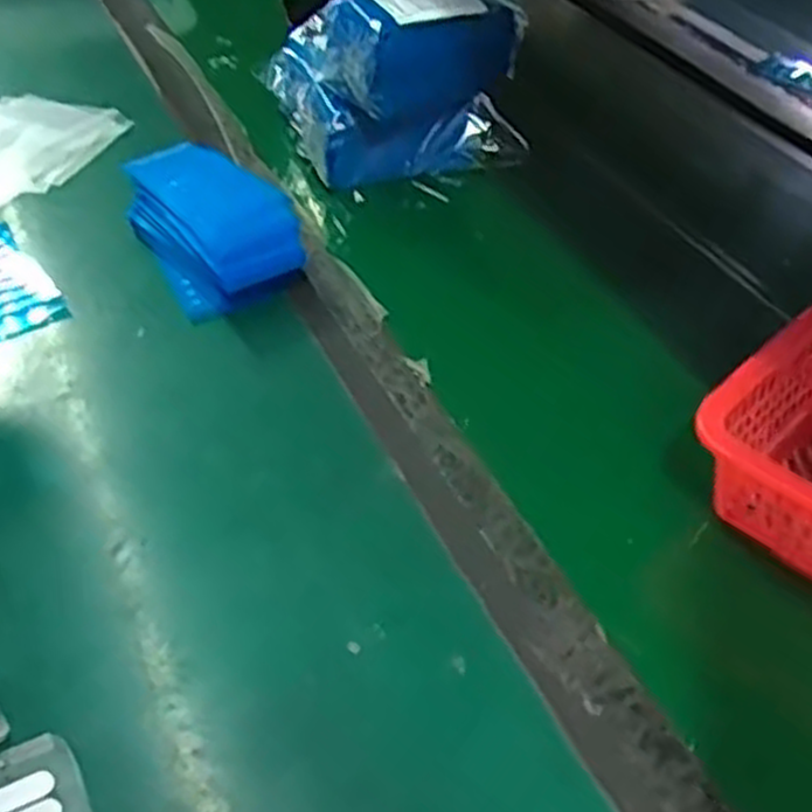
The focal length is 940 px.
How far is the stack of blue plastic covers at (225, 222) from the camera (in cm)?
58.7
